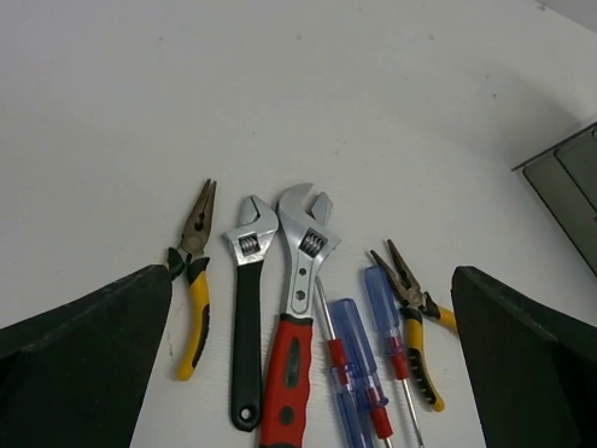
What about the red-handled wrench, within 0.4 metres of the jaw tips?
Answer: yes
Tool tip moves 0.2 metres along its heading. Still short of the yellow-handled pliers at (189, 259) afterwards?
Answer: no
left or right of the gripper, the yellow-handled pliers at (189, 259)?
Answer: left
